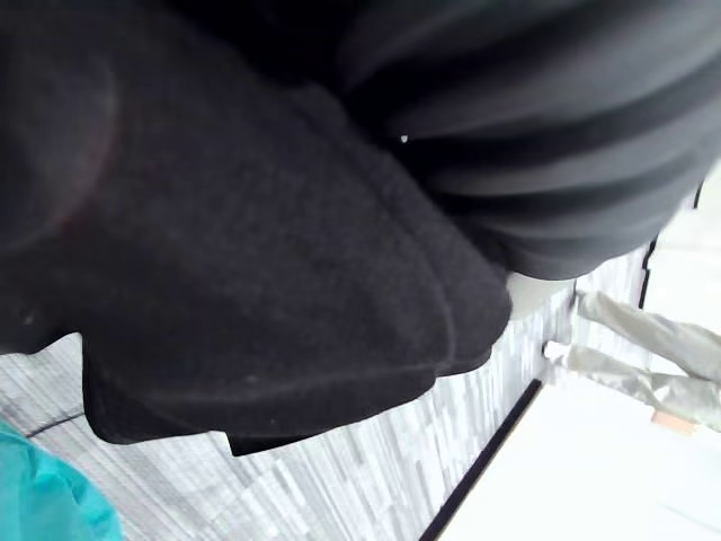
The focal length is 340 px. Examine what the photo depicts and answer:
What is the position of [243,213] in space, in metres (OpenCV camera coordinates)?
(-0.023, -0.012, 0.061)

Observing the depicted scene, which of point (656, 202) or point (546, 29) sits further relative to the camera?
point (656, 202)

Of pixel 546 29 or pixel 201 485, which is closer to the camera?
pixel 546 29

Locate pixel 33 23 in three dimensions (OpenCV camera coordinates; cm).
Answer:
(-4.9, -3.8, 4.9)

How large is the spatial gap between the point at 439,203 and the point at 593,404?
7.111 ft

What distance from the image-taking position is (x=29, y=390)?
485 millimetres

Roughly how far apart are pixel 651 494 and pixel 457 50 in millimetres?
1997

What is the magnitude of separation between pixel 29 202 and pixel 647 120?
0.324ft

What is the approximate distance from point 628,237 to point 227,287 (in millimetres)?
83

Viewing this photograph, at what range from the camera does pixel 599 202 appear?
0.061 m

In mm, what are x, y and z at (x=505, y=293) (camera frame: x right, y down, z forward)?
(36, 3, 89)

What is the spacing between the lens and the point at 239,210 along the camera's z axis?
0.061 meters

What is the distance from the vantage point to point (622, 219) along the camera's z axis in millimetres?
65

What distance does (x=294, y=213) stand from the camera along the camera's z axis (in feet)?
0.206

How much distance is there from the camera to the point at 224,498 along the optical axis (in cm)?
75.3

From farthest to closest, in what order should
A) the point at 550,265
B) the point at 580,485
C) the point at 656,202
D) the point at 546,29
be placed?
the point at 580,485 > the point at 550,265 > the point at 656,202 > the point at 546,29

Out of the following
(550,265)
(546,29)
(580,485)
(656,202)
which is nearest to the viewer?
(546,29)

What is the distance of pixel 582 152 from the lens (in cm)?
5.2

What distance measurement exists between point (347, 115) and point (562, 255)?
5.6cm

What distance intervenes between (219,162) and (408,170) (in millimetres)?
36

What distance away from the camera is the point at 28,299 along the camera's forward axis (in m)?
0.072

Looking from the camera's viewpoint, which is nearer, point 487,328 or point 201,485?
point 487,328

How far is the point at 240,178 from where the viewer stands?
6.0 cm
